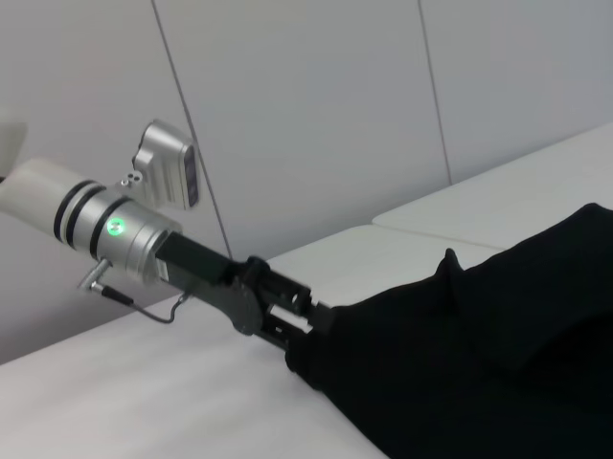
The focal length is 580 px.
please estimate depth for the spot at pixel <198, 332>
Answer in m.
about 0.619 m
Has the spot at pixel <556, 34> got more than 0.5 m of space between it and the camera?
yes
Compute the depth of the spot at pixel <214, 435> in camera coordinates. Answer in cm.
about 42.1 cm
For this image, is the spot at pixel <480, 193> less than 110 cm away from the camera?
yes
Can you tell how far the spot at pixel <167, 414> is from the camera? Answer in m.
about 0.468 m
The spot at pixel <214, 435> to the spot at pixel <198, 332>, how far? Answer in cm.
about 20.7 cm
